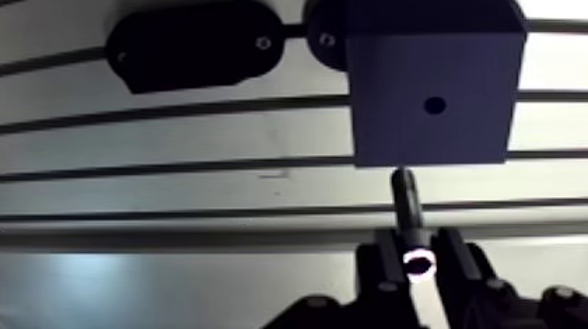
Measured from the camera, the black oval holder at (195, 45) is 280 millimetres away.
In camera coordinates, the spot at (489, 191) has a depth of 362 millimetres.
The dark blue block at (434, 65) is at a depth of 214 millimetres.
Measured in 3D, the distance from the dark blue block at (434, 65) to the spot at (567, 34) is 116 millimetres.
